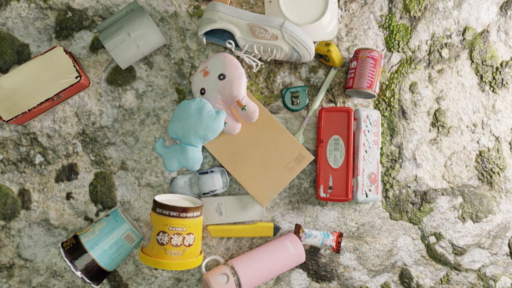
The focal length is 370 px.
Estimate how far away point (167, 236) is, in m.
0.632
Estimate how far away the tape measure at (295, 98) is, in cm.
77.9
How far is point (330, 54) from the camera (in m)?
0.760
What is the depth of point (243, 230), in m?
0.751
